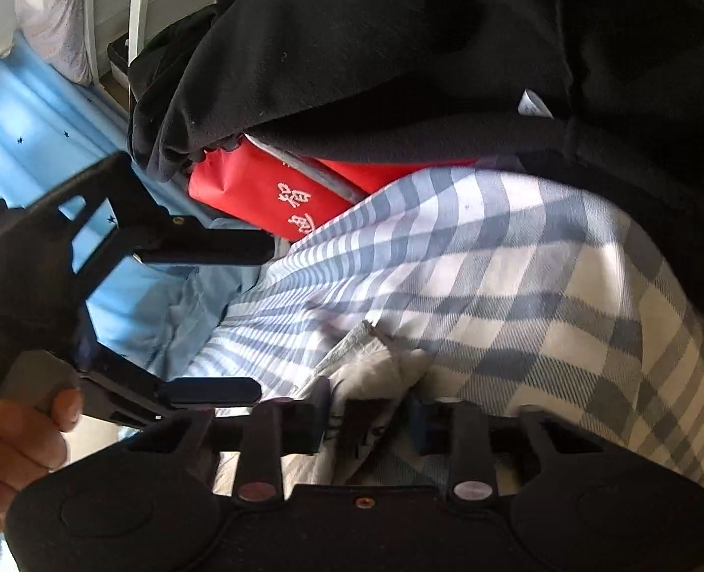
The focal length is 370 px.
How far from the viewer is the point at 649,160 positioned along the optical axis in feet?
0.407

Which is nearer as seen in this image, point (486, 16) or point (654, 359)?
point (654, 359)

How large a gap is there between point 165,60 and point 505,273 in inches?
16.79

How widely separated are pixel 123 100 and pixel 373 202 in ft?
5.020

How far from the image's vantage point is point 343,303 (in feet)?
1.062

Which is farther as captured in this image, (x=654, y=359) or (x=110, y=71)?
(x=110, y=71)

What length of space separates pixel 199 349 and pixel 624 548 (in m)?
1.111

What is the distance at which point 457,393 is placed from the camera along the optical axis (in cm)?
14.3

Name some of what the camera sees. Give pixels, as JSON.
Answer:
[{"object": "grey pants", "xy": [362, 376]}]

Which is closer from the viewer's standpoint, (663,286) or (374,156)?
(663,286)

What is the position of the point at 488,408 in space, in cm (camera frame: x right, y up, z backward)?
(5.1, -4.6, -12.6)

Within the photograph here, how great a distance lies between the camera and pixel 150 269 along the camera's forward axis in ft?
4.348

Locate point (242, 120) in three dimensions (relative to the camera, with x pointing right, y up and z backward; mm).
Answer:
(-87, 131, -262)

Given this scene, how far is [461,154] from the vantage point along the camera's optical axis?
8.49 inches

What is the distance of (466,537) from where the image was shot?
1.74 inches

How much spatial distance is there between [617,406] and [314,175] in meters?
0.374

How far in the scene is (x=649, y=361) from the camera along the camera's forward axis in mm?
111

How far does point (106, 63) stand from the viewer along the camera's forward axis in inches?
44.67
